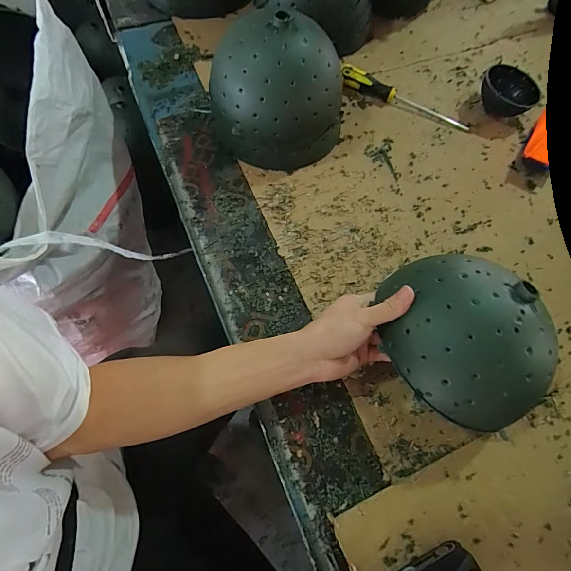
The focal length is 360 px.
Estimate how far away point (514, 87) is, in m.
0.626
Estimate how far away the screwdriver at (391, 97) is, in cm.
64.0
